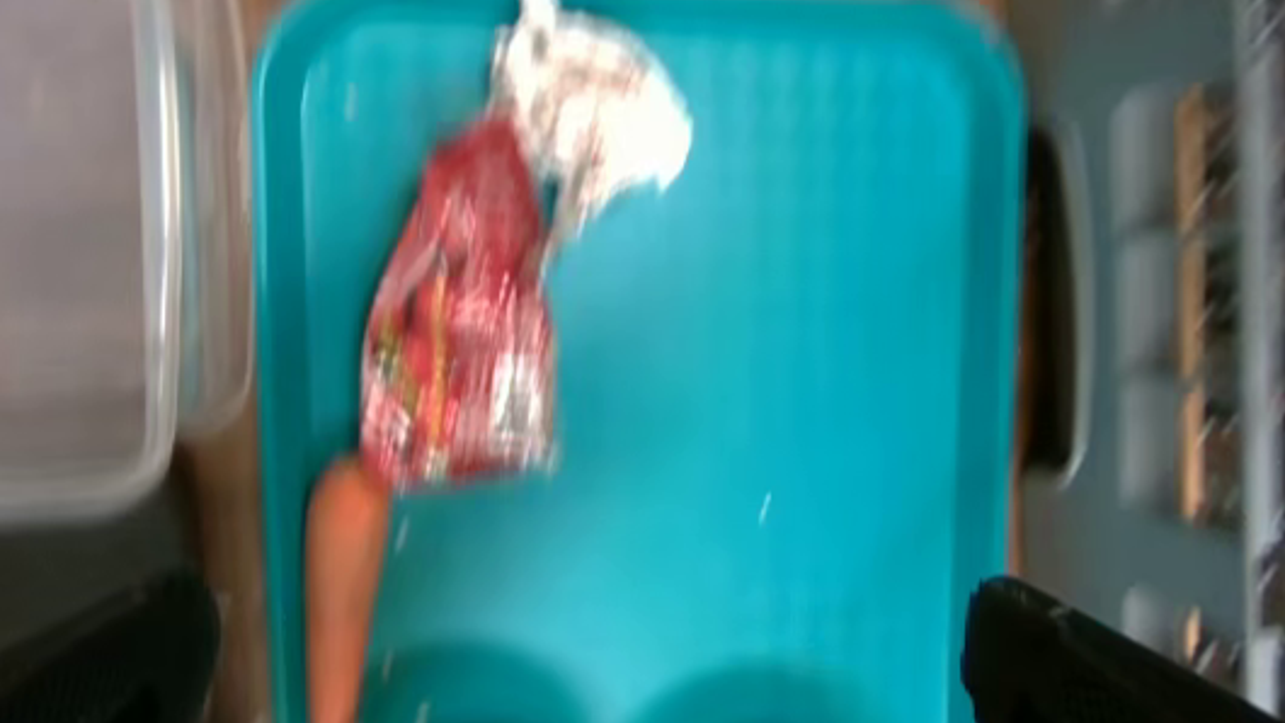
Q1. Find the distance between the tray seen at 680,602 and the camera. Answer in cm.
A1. 33.3 cm.

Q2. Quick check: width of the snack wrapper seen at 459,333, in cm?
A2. About 6.1 cm across.

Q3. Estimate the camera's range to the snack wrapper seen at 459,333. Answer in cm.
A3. Roughly 28.9 cm.

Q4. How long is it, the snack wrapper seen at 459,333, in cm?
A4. 12.3 cm.

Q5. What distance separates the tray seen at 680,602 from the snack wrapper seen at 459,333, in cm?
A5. Estimated: 14.9 cm.

